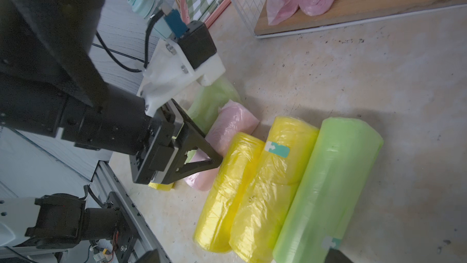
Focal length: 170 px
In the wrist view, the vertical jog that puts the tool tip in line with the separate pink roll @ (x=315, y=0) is 147 mm up.
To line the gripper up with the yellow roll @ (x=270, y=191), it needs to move 23 mm right.
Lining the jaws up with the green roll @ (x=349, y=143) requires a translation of 79 mm right and 36 mm up.
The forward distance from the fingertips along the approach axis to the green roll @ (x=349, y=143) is 60 mm.
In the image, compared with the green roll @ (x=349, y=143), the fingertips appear lower.
